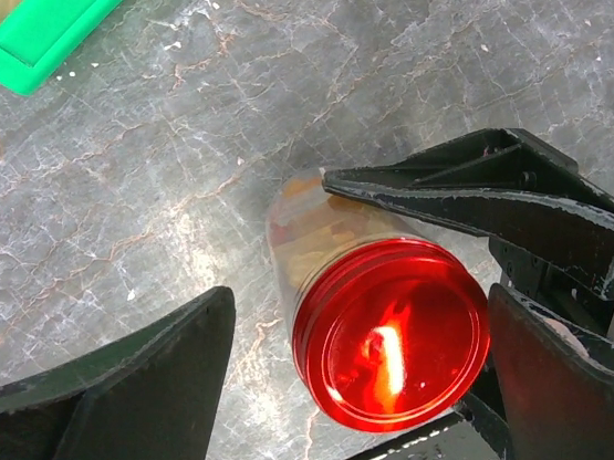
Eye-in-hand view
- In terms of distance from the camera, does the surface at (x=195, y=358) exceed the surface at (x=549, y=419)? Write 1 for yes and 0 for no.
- 1
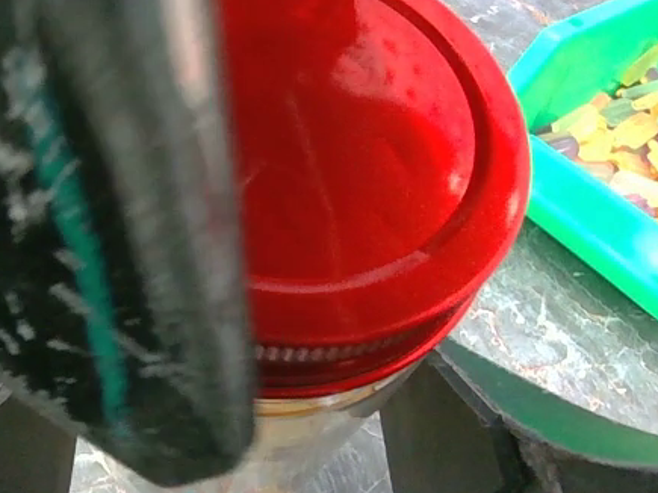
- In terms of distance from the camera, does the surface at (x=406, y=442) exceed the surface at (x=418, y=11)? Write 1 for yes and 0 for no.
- 1
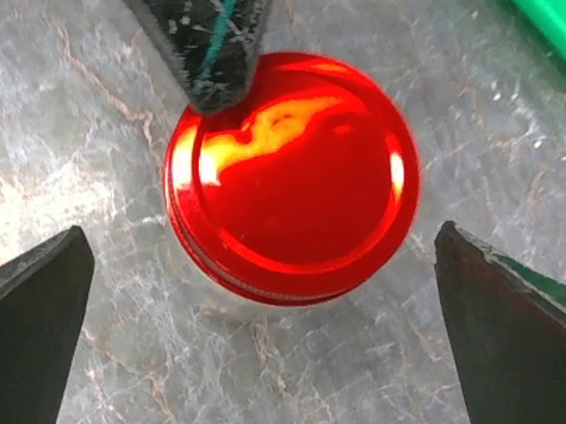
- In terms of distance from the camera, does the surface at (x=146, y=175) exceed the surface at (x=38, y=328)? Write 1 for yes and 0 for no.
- 1
